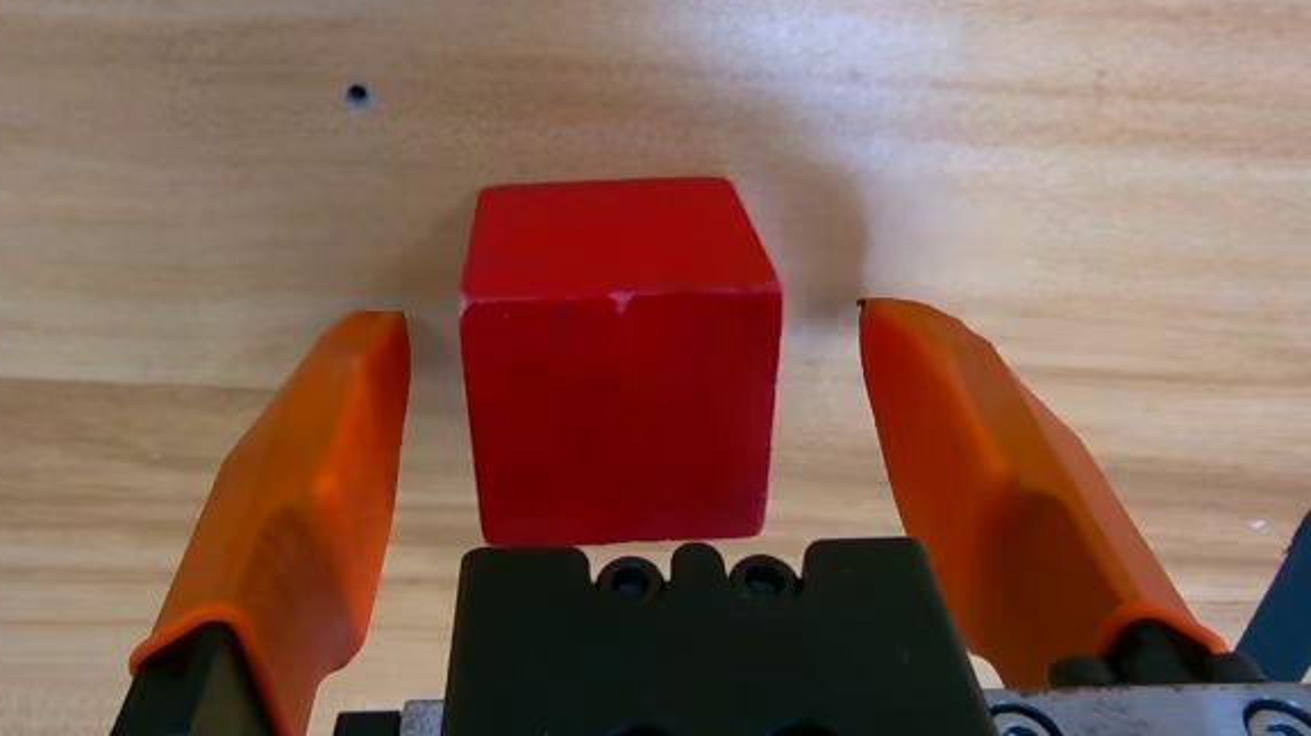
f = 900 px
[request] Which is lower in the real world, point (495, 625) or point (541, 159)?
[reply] point (541, 159)
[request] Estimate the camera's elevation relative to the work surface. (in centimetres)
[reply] 13.6
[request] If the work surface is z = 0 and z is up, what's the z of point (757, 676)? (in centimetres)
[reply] 8.9
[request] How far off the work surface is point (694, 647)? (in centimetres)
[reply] 8.6
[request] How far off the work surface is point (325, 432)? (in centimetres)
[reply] 4.7
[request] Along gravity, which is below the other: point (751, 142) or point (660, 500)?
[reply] point (751, 142)
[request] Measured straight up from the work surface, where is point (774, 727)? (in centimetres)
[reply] 9.3
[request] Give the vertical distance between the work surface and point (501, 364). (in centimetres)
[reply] 4.4
